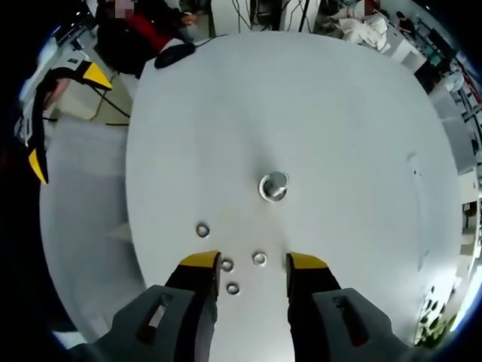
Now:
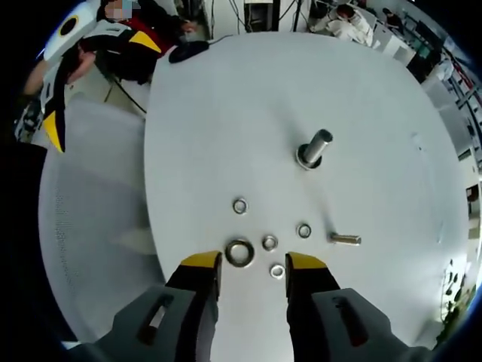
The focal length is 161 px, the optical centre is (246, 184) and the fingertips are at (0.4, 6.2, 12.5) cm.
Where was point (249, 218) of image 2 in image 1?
[210, 241]
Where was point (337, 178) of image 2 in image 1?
[302, 211]
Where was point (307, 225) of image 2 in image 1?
[264, 253]
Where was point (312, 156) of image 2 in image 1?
[275, 190]
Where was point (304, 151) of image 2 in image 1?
[265, 186]
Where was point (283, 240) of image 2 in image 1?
[239, 264]
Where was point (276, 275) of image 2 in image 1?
[232, 293]
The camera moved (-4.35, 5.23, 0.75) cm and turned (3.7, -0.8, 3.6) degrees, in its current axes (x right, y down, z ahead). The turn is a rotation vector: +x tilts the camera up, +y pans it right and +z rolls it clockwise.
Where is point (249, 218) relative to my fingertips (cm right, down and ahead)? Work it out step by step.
Match in image 1: (210, 241)
Lens distortion: too large to triangulate
Depth by eye ~ 18.9 cm
Right of the camera = (x - centre x) * depth / focal length = (249 - 246) * 18.9 / 161 = 0.4 cm
Down from the camera = (y - centre y) * depth / focal length = (218 - 184) * 18.9 / 161 = 4.0 cm
From the fingertips = (right, down, depth) - fingertips = (0.4, 4.0, 18.9) - (0.4, 6.2, 12.5) = (0.0, -2.2, 6.4) cm
Would closing now pinch that exact spot? no
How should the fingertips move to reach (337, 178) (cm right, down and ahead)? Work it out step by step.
Match in image 1: (302, 211)
Lens distortion: noticeable, but triangulation still works here
With the camera's turn undone = (302, 211) rotated by (-3.7, 0.8, -3.6) degrees = (307, 218)
Shift in y = 218 - 178 = 40 px
Pixels from centre = 218 - 184 = 34 px
Depth = (focal length * move down - pixels from centre * move ahead) / shift = (161 * 5.23 - 34 * 0.75) / 40 = (842.03 - 25.5) / 40 = 816.53 / 40 = 20.4 cm
Right of the camera ~ 13.0 cm
Down from the camera ~ -0.9 cm
From the fingertips = (right, down, depth) - fingertips = (13.0, -0.9, 20.4) - (0.4, 6.2, 12.5) = (12.6, -7.1, 7.9) cm
Would closing now pinch that exact spot? no
